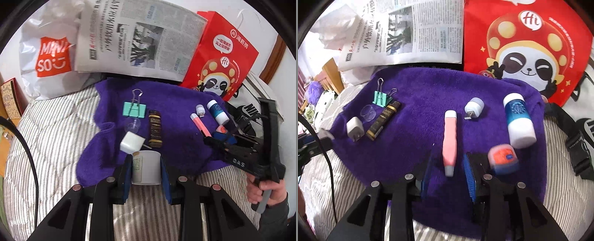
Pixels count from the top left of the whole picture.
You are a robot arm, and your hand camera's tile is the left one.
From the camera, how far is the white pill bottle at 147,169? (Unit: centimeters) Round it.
10
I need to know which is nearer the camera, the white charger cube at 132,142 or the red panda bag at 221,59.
white charger cube
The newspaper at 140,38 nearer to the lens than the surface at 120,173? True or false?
False
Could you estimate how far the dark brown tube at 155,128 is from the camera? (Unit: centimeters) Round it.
21
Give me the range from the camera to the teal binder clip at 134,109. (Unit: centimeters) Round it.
22
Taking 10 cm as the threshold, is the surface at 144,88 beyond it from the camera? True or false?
True
